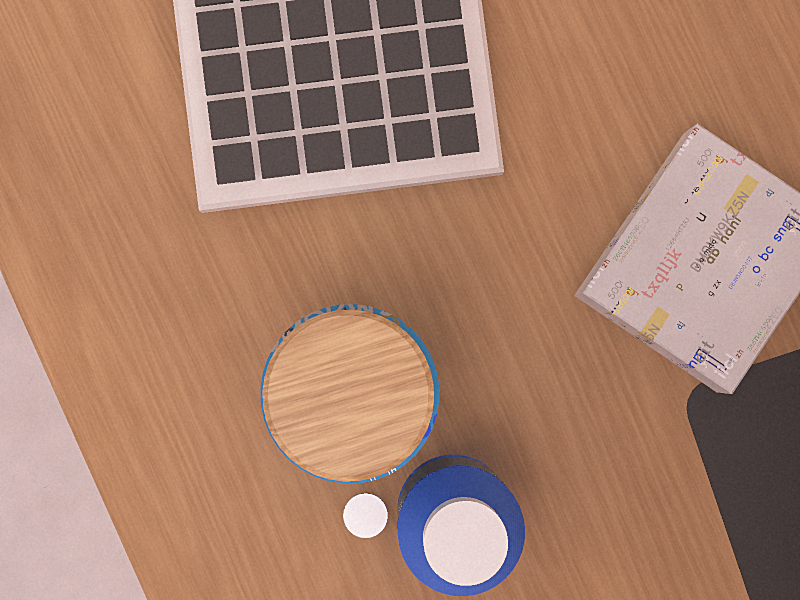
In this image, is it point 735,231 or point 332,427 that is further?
point 735,231

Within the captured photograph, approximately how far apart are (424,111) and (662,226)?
0.360ft

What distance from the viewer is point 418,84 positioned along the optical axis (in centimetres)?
56.8

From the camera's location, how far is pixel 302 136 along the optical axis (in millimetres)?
570

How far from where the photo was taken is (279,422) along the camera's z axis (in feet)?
1.477

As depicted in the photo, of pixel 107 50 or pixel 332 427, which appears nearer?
pixel 332 427

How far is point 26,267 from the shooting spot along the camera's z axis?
58.1 centimetres

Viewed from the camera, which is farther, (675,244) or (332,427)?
(675,244)

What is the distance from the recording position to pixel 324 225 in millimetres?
583

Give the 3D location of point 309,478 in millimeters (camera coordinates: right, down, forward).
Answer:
(-39, 76, 579)

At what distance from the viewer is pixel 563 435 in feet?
1.904

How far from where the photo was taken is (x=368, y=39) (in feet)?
1.867

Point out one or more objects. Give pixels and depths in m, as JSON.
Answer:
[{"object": "jar", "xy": [349, 393], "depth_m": 0.451}, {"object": "coin", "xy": [365, 515], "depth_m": 0.576}]

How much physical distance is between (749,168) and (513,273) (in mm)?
107

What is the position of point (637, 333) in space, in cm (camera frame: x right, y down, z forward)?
(9.9, 1.4, 56.4)

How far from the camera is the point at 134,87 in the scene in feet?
1.918

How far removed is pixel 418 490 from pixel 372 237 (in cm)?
12.5

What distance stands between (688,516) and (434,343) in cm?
13.2
